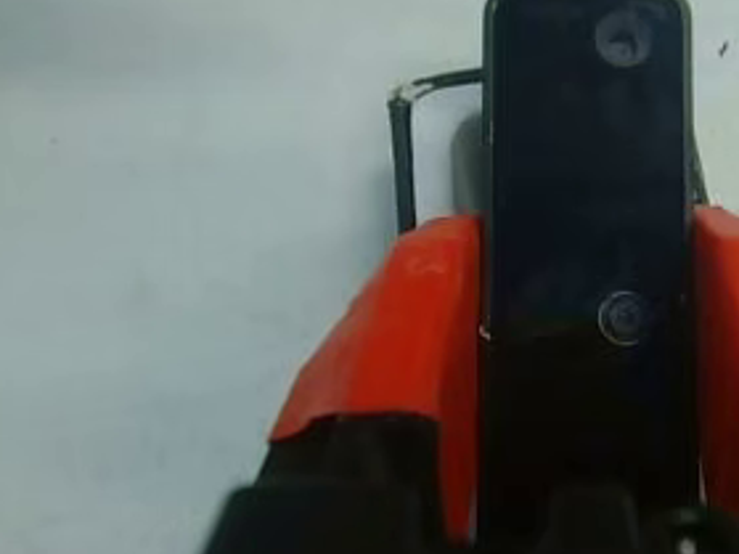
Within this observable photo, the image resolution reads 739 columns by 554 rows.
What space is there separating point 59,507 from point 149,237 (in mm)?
51

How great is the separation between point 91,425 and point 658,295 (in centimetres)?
10.7

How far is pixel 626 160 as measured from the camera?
0.347ft

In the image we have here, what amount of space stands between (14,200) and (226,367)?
0.197 ft

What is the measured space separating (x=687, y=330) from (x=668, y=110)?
0.03 m

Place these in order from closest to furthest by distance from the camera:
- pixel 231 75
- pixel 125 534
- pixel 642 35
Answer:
1. pixel 642 35
2. pixel 125 534
3. pixel 231 75

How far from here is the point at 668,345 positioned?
0.332 feet

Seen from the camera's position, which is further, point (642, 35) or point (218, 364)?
point (218, 364)

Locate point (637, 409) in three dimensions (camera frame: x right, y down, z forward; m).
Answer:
(0.035, 0.018, 0.101)

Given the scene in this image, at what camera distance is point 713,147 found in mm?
137

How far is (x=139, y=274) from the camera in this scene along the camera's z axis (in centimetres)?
16.7

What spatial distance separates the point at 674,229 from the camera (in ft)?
0.34

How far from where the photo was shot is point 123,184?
0.573 ft

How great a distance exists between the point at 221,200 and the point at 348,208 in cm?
2.6

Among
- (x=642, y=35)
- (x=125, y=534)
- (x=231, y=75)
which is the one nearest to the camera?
(x=642, y=35)

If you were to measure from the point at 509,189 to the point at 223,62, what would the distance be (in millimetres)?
88

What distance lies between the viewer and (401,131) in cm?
13.3

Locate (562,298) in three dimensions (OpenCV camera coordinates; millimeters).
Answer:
(26, 3, 106)

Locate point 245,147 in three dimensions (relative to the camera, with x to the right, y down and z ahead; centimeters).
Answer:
(-2.3, -2.5, 16.9)

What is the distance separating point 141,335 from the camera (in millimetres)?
162

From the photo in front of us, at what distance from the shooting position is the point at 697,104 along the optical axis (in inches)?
5.52

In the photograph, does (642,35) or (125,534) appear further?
(125,534)
